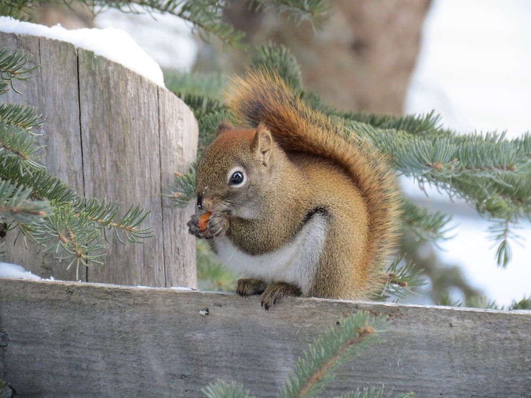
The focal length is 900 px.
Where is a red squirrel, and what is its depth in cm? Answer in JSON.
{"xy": [294, 198], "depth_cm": 61.9}
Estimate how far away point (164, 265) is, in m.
0.621
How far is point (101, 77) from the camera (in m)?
0.596
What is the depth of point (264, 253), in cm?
61.1
